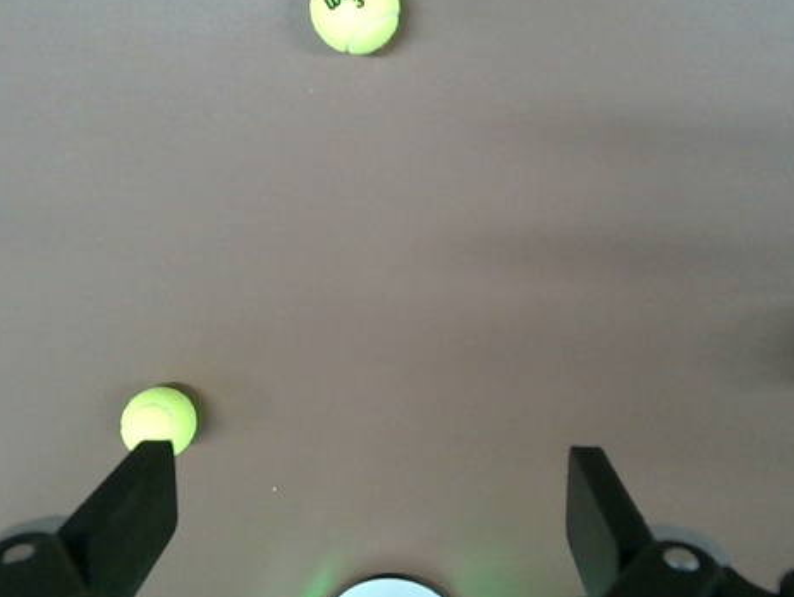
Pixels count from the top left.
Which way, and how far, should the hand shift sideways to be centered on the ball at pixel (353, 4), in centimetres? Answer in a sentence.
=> The left/right displacement of the ball at pixel (353, 4) relative to the tool tip is 3.5 cm left.
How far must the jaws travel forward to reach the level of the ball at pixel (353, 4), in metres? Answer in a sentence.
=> The gripper's remaining advance to be level with the ball at pixel (353, 4) is 0.343 m.
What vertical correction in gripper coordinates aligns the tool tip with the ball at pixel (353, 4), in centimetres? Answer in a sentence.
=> The up/down offset of the ball at pixel (353, 4) from the tool axis, in the gripper frame, is 19.9 cm up.
